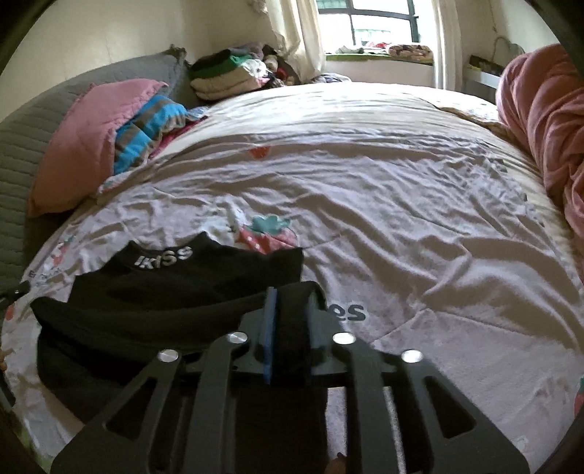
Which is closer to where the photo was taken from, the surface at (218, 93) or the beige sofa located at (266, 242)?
I can't tell, because I don't see any beige sofa.

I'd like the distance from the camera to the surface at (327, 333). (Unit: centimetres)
8cm

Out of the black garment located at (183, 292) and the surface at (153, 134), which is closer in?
The black garment located at (183, 292)

